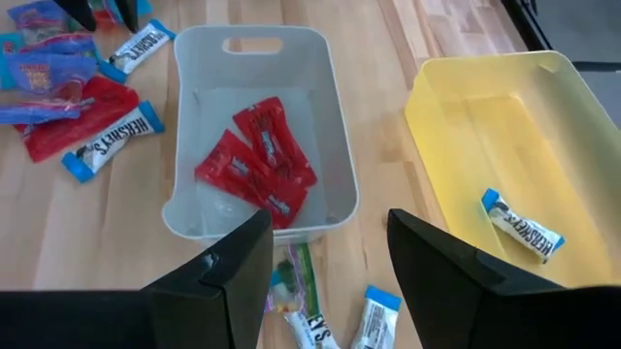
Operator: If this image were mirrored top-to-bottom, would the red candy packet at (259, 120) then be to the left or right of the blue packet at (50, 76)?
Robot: right
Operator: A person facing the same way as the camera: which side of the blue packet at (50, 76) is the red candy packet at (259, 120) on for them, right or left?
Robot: right
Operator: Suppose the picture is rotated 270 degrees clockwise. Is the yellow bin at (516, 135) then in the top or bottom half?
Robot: top
